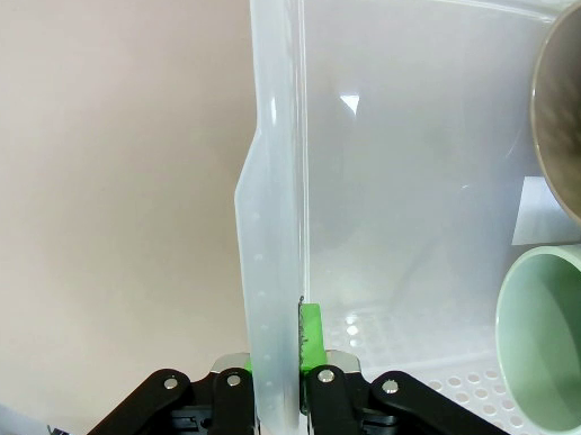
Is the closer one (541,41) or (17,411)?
(541,41)

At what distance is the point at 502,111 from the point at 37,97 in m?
0.283

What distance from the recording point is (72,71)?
0.219 metres

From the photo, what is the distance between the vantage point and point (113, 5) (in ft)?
0.651

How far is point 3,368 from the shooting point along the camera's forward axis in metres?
0.372

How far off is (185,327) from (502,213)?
8.86 inches

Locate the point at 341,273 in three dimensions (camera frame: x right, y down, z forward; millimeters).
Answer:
(30, 32, 232)

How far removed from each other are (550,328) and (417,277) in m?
0.084

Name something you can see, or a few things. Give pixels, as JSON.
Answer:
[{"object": "basket wall", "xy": [269, 229]}]

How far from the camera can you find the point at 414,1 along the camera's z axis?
0.553ft

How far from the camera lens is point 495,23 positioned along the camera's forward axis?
167 millimetres

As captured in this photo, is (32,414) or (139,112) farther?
(32,414)

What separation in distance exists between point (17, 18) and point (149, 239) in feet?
0.599

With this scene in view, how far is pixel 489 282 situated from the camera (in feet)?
0.745

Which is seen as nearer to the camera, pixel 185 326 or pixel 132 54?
pixel 132 54

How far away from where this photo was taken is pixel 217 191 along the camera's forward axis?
0.235 m

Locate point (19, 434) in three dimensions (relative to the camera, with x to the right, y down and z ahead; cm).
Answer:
(-205.8, 165.6, 230.2)

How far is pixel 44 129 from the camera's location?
23.9cm
